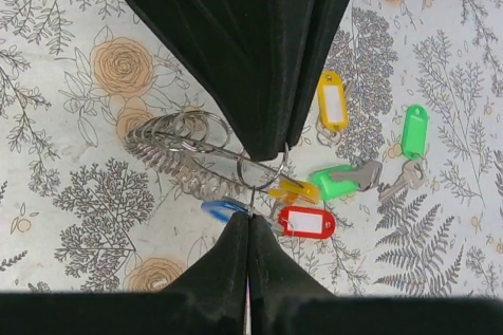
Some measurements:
Operator: Panning a tight window horizontally from the green-tagged key at (414, 130) toward the yellow tag at (330, 86): is that a pan to the left or right?
Robot: Left.
Operator: Would light from a torch held at the red tag at (300, 221) have to travel right or left across the picture to reach the green-tagged key at (414, 130)?
Robot: Right.
Operator: If you scatter-plot the objects' pixel coordinates on matplotlib's default y-up axes without inverting them, which of the red tag at (300, 221) or the yellow tag at (330, 86) is plotted lower?
Robot: The yellow tag.
Operator: Pulling the yellow tag at (330, 86) to centre it in the picture: is the trailing edge its left or right side?
Robot: Right.
